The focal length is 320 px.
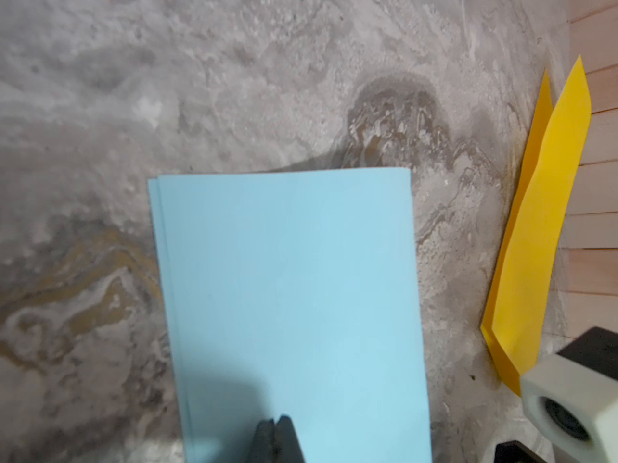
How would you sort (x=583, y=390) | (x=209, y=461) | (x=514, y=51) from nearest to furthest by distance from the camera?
(x=209, y=461) → (x=583, y=390) → (x=514, y=51)

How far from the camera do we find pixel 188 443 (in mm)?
76

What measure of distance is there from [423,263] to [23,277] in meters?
0.159

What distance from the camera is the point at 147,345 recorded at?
0.232 feet

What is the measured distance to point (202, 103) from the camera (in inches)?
3.27

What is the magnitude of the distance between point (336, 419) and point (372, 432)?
23 millimetres

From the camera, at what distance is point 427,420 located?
148 millimetres

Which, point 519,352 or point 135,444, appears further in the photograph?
point 519,352

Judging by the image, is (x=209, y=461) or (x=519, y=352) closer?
(x=209, y=461)

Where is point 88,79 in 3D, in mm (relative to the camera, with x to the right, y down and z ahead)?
(-46, -30, 64)

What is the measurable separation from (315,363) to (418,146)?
113 mm

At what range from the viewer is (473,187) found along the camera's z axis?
0.713 feet

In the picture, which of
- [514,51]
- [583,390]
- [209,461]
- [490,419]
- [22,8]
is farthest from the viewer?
[514,51]

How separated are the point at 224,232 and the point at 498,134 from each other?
0.779 ft

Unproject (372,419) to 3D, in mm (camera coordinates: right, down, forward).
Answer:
(23, 67, 122)

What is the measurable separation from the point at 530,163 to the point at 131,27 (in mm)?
311

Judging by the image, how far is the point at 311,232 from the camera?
0.103 meters

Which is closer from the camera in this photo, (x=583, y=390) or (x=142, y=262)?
(x=142, y=262)

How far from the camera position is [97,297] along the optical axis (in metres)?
0.064

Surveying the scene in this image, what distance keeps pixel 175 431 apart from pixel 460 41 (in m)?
0.229

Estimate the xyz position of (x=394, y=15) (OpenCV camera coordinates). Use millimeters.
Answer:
(37, -89, 151)

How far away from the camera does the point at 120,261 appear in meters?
0.068

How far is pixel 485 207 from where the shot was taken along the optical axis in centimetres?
23.1
